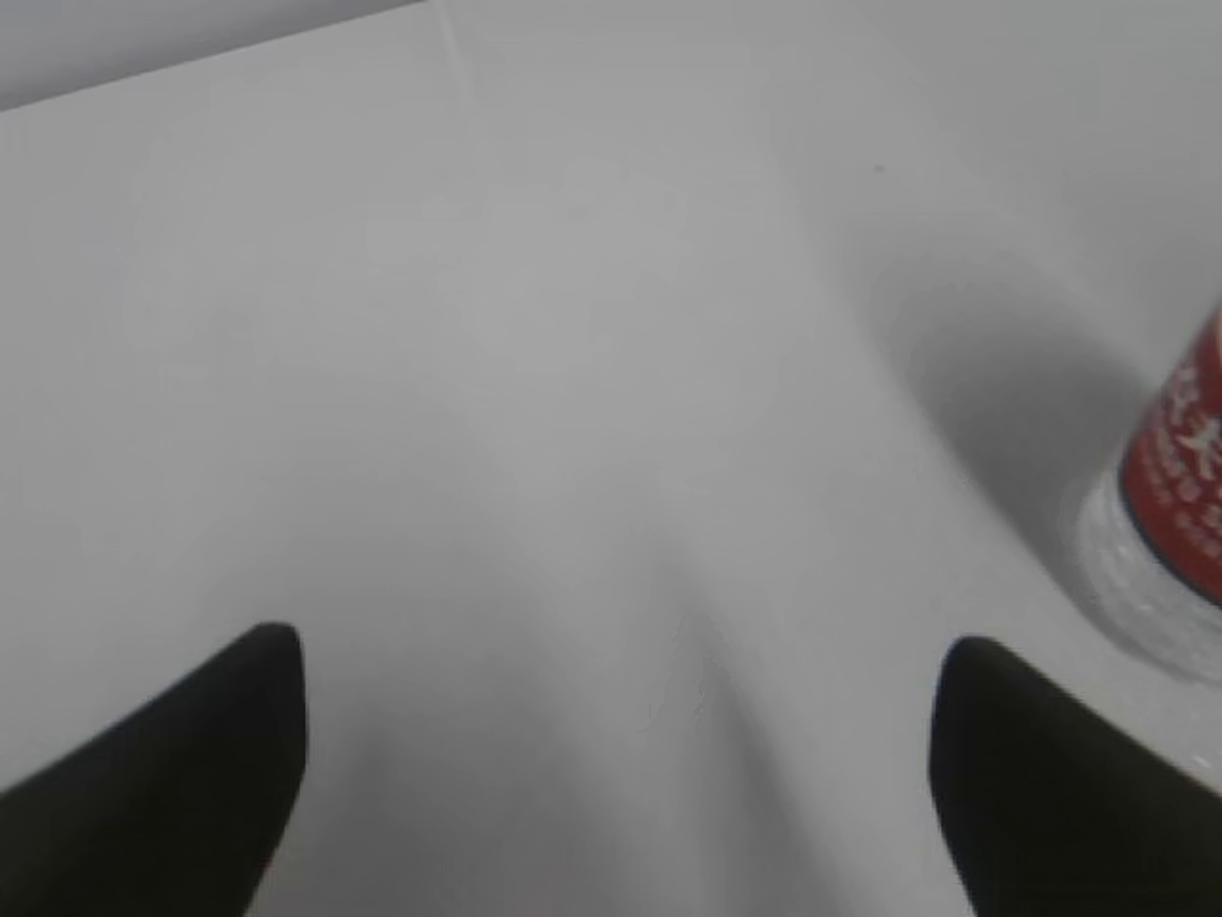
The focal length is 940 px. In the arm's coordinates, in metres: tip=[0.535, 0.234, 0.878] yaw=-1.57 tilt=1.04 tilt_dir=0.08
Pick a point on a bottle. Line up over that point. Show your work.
Bottle: at (1148, 539)
Spot straight below the gripper: (687, 877)
Offset right in the picture ≈ 0.104 m
Offset up in the picture ≈ 0.058 m
Picture right, in the arm's axes = (cos(yaw), sin(yaw)) = (cos(-1.57), sin(-1.57)) = (0.001, -1.000)
Picture up, in the arm's axes = (-sin(yaw), cos(yaw)) = (1.000, 0.001)
Move = offset right × picture right + offset up × picture up = 0.104 × (0.001, -1.000) + 0.058 × (1.000, 0.001) = (0.058, -0.104) m
Target = tip + move = (0.535, 0.234) + (0.058, -0.104) = (0.593, 0.130) m
Distance to move = √(0.058² + (-0.104)²) = 0.119 m
Lined up before moving (within 0.02 m)? 0.119 ≥ 0.02, so no
